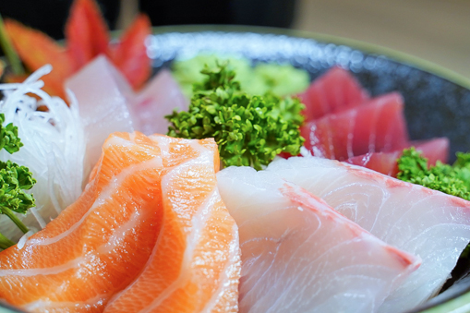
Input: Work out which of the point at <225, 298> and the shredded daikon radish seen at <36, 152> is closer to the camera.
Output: point at <225, 298>
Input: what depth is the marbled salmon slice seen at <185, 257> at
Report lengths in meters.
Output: 0.197
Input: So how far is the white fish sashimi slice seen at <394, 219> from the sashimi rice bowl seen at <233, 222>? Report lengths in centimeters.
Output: 4.4
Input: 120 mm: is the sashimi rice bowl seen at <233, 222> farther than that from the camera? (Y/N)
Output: Y
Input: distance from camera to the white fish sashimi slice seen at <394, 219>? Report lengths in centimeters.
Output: 21.6
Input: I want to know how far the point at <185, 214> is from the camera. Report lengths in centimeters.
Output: 20.3
